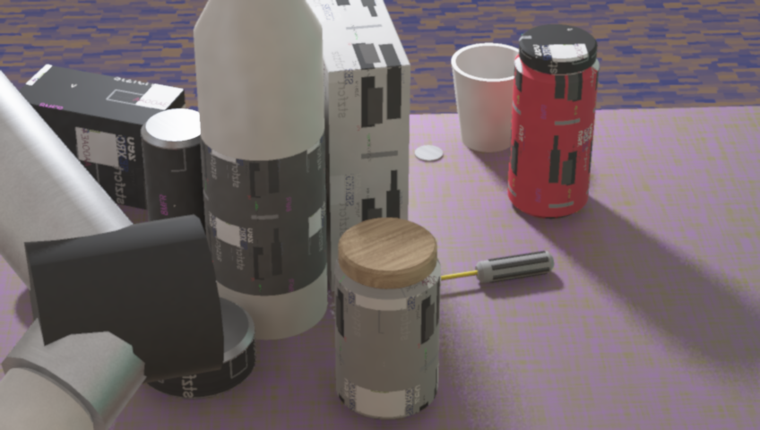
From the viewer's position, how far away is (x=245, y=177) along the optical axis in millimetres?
1183

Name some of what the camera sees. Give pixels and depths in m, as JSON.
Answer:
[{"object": "coin", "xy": [428, 153], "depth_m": 1.475}, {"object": "screwdriver", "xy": [509, 267], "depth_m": 1.313}]

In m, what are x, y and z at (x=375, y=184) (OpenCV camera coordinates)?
(-0.003, -0.022, 1.263)

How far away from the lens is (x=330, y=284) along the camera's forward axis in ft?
4.309

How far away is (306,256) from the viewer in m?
1.233

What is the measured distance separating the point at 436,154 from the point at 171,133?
304 millimetres

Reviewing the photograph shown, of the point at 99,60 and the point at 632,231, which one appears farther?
the point at 99,60

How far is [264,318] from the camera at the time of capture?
124.9 cm

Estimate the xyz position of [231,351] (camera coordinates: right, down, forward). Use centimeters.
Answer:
(-10.3, 9.5, 119.3)

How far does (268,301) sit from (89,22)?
2234 millimetres

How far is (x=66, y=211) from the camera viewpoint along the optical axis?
99.8 cm

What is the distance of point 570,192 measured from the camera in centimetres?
137.8

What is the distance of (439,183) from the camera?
1.440 m

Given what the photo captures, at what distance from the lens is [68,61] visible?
3.241 meters

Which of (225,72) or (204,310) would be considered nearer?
(204,310)

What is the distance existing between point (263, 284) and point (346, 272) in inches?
4.71

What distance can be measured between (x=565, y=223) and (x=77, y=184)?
0.501 metres

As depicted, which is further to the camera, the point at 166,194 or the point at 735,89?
the point at 735,89
